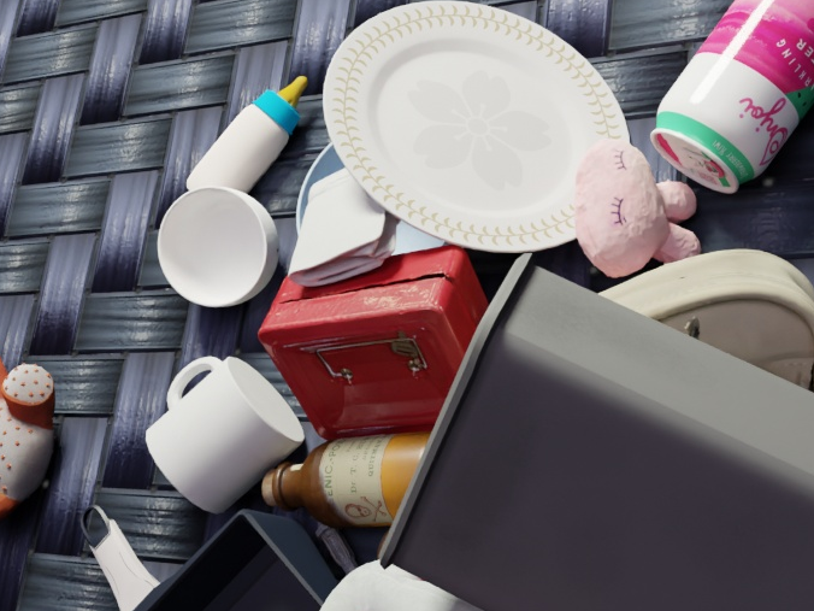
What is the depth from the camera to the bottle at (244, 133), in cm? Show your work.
Edges: (302, 75), (213, 187)
Physical span across the line of sight ≈ 13.0 cm
Span in pixels = √((302 − 213)² + (187 − 75)²) = 143 px
Focal length ≈ 1100 px
Depth = focal length × physical span ÷ span in pixels = 1100 × 13.0 ÷ 143 = 100.0 cm
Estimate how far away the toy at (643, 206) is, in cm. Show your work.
Edges: (622, 140), (622, 277)
Physical span across the line of sight ≈ 9.9 cm
Span in pixels = 277 − 140 = 137 px
Depth = focal length × physical span ÷ span in pixels = 1100 × 9.9 ÷ 137 = 79.5 cm
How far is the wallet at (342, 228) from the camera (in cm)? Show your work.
Edges: (342, 168), (342, 280)
Physical span across the line of sight ≈ 8.4 cm
Span in pixels = 280 − 168 = 112 px
Depth = focal length × physical span ÷ span in pixels = 1100 × 8.4 ÷ 112 = 82.5 cm
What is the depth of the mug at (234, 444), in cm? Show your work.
Edges: (163, 475), (269, 382)
Physical span across the line of sight ≈ 11.5 cm
Span in pixels = √((269 − 163)² + (475 − 382)²) = 141 px
Depth = focal length × physical span ÷ span in pixels = 1100 × 11.5 ÷ 141 = 89.7 cm
